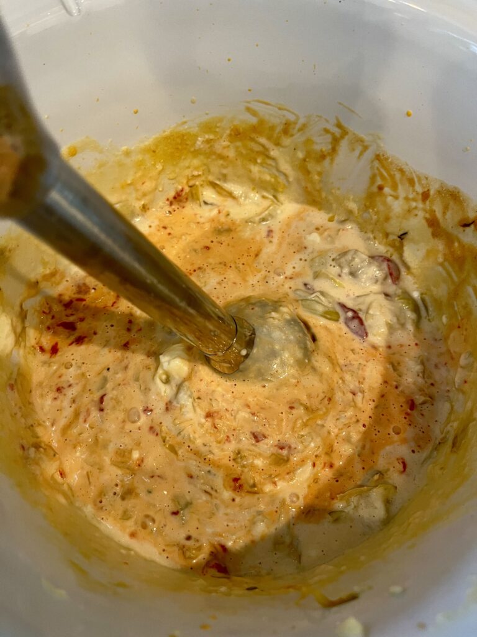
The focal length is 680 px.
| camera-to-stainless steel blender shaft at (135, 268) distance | 27.8 cm. |
